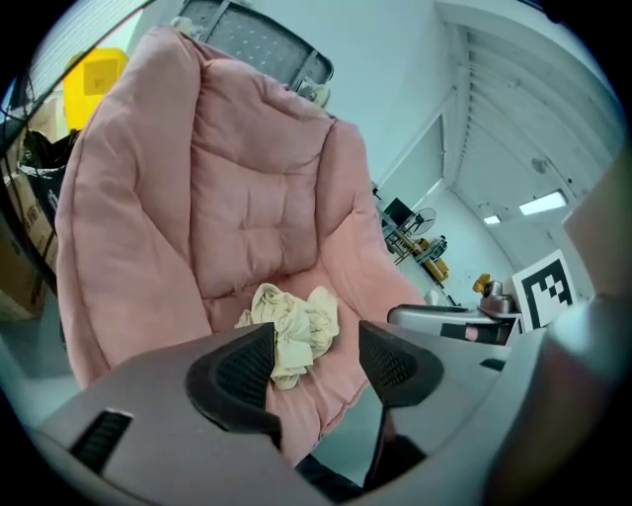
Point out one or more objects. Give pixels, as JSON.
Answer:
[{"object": "cloth", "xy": [291, 325]}]

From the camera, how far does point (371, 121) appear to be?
1012 mm

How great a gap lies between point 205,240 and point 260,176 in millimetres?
197

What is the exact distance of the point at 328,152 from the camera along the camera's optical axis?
43.4 centimetres

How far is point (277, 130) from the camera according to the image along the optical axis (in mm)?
283

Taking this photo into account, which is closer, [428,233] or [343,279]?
[343,279]

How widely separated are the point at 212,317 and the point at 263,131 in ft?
1.40

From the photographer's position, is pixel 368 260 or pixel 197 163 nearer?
pixel 197 163

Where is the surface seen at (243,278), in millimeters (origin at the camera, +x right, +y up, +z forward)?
(-190, -69, 356)

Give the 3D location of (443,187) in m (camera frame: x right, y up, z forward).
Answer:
(4.000, 2.031, 3.691)

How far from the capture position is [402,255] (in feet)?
8.65

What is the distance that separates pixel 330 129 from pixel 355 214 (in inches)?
11.80

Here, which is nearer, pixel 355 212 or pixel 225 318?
pixel 225 318

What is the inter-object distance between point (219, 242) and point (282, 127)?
11.78 inches

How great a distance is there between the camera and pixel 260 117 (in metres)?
0.24

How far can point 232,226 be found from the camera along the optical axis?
1.019ft

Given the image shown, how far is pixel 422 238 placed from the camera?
174.87 inches

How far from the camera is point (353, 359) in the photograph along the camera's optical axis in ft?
1.18
